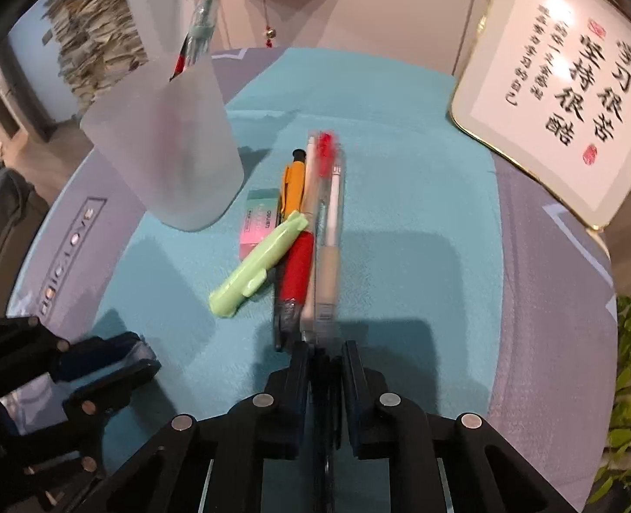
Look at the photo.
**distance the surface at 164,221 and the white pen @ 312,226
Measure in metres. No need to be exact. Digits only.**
0.10

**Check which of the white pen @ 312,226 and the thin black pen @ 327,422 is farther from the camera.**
white pen

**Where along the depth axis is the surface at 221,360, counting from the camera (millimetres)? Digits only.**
125

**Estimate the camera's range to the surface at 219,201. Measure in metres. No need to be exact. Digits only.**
0.16

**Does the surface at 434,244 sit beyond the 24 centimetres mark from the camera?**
no

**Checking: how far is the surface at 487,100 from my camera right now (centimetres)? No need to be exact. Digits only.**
17

